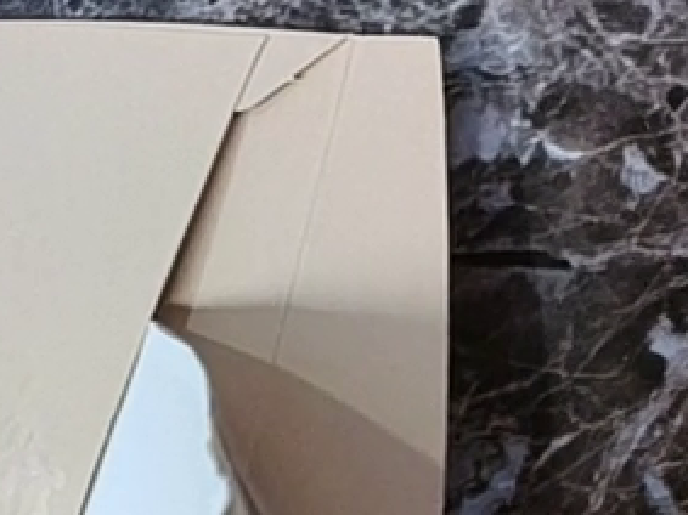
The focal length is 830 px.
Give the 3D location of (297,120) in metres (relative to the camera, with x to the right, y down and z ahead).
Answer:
(-0.007, -0.021, 0.127)

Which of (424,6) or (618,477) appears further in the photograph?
(424,6)

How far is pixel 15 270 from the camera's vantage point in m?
0.146

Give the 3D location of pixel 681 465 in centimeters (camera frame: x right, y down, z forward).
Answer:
(4.4, 2.5, 9.9)

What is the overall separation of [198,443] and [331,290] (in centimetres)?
2.9

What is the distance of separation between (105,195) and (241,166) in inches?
1.08

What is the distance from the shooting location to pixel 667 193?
10.6 centimetres

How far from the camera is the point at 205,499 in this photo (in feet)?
0.372

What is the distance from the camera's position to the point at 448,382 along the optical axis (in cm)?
11.4

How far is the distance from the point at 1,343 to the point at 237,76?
66 mm

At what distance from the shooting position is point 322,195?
0.123 meters

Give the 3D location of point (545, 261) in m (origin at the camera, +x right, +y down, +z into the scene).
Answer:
(0.027, 0.000, 0.111)

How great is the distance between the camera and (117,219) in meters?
0.138

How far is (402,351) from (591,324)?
0.086ft

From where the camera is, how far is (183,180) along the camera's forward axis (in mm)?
133

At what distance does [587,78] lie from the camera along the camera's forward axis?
0.112 metres

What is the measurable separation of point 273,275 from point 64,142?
0.053 metres

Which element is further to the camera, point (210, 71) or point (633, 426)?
point (210, 71)

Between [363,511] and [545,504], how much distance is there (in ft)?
0.082

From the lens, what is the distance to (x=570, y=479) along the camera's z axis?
10.5 centimetres

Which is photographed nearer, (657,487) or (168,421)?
(657,487)
